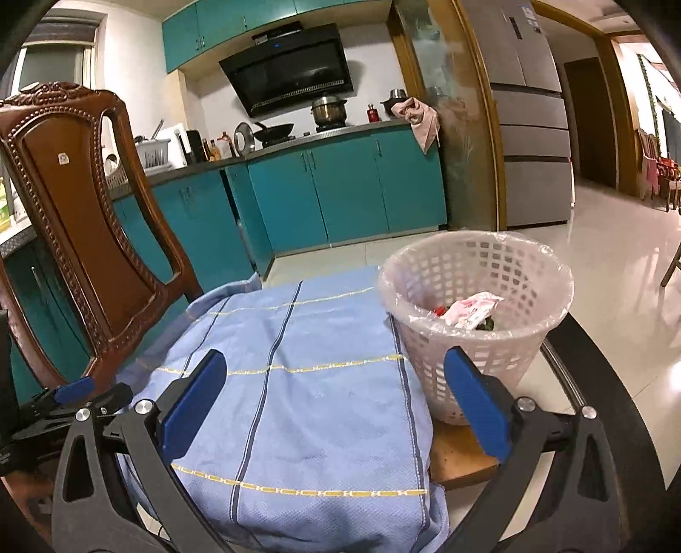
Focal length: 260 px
**Question:** What's the z-distance of point 217,468 from the camera?
A) 8.3 centimetres
B) 28.4 centimetres
C) 18.8 centimetres
D) 12.5 centimetres
**Answer:** C

**Question:** Which is further off, the white lattice basket at 430,353 or the fridge at 532,128?
A) the white lattice basket
B) the fridge
**Answer:** B

**Question:** Is the blue checked cloth at 319,404 nearer to the camera than point 290,218, or the other way round?
A) point 290,218
B) the blue checked cloth at 319,404
**Answer:** B

**Question:** In this picture, how far from the camera is point 171,110?
A) 293.4 centimetres
B) 141.9 centimetres
C) 606.7 centimetres
D) 1254.3 centimetres
**Answer:** B

**Question:** point 339,298 vs point 325,191, which is further away
A) point 325,191
B) point 339,298
**Answer:** A

**Question:** Identify whichever of point 297,443 and point 215,338 lies farther from the camera.
A) point 297,443
B) point 215,338
**Answer:** B

**Question:** How far is the white lattice basket at 430,353 to the blue checked cloth at 319,404?
A) 6.2 centimetres
B) 13.5 centimetres
C) 29.5 centimetres
**Answer:** B

